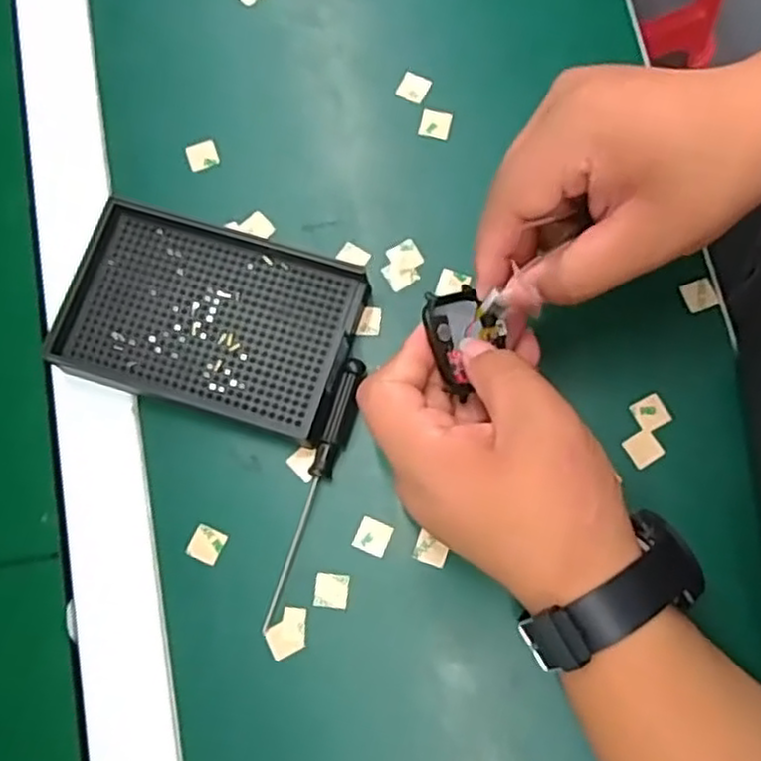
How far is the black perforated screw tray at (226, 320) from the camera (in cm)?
36.0
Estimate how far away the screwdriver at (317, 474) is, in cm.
34.5
